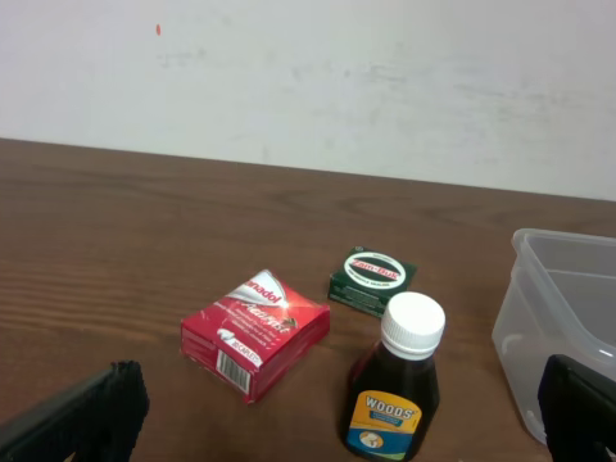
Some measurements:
Is the horizontal gap from the white cap near x=413, y=318 to the right edge bigger than half the image width? -> No.
Hit the white cap near x=413, y=318 from its right side, as seen in the image: would it move toward the picture's middle? -> Yes.
